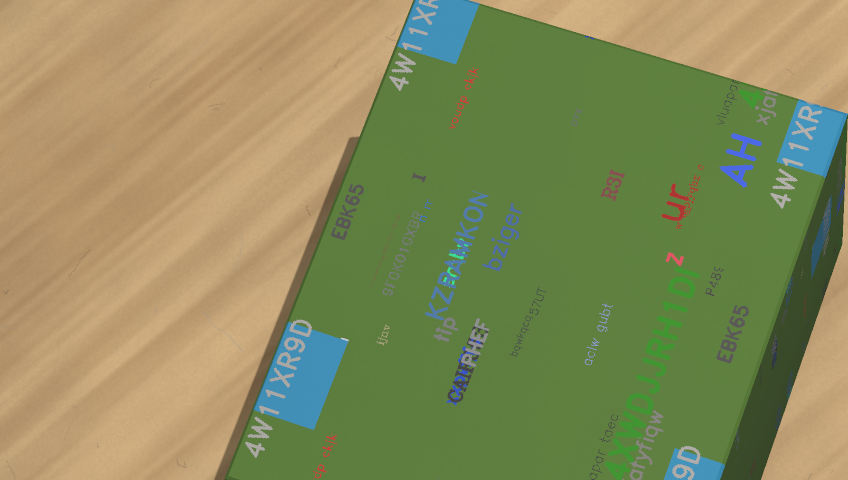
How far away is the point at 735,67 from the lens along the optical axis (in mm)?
862

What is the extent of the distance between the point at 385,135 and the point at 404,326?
4.8cm

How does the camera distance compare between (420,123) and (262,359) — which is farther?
(262,359)

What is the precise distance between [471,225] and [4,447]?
16.8 cm

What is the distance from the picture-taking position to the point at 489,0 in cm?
87.7

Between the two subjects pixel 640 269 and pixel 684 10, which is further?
pixel 684 10

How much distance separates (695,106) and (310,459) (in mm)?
124

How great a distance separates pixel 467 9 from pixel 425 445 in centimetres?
11.0

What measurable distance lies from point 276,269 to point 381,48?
2.73 inches

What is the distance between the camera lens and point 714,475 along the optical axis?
72.6cm

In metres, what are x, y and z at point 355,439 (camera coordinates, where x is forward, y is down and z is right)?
(0.738, 0.046, -0.016)

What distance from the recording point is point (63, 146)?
876mm

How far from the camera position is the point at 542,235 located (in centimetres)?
74.9

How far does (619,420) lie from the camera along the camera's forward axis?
2.404 ft

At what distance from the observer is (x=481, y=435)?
0.73 m

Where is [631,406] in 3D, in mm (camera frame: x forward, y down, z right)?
(733, 38, 48)

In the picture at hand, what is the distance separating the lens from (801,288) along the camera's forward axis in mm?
772

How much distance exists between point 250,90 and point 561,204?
0.15 metres

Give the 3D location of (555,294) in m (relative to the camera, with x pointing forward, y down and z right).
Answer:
(0.744, 0.013, 0.031)

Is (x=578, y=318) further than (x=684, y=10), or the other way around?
(x=684, y=10)

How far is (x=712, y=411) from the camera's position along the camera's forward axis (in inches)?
28.77
